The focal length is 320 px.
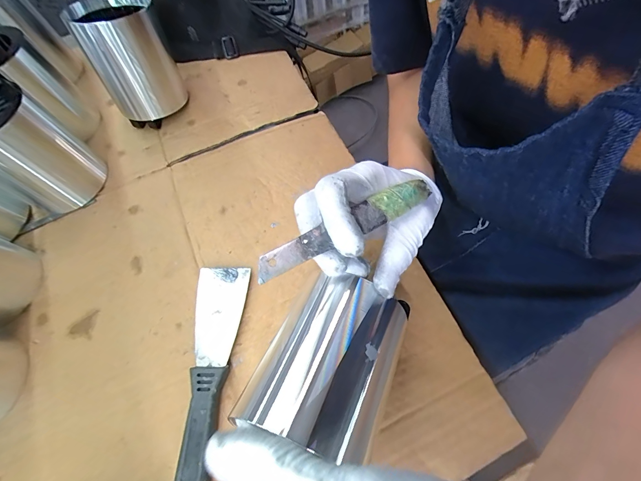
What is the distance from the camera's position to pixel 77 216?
37.8 cm

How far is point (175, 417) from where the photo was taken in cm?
27.9

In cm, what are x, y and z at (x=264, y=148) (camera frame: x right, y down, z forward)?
(-6.8, -11.4, 39.6)

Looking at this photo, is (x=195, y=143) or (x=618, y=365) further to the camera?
(x=195, y=143)

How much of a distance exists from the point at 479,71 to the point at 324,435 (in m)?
0.294

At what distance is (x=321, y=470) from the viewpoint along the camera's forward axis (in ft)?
0.403

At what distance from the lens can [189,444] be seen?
0.256m

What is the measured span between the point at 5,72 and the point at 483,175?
465 millimetres

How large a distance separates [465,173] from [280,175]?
8.49 inches

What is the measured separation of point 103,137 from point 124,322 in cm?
26.3

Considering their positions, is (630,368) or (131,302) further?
(131,302)

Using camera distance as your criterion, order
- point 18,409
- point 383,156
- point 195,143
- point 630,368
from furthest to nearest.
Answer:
point 383,156 > point 195,143 > point 18,409 > point 630,368

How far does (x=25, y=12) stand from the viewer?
0.435 metres

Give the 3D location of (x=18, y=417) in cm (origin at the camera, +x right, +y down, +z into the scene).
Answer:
(-26.4, 15.5, 29.3)

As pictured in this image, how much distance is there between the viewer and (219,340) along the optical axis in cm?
29.4

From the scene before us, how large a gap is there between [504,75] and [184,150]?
1.174ft

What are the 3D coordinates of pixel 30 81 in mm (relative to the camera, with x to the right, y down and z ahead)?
(-324, -179, 369)

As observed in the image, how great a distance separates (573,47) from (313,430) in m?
0.280

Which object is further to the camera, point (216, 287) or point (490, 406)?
point (216, 287)

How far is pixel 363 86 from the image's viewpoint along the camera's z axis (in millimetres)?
1544

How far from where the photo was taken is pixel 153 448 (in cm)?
27.0

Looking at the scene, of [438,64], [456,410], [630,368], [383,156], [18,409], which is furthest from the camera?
[383,156]

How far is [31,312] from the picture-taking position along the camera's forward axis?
1.095ft
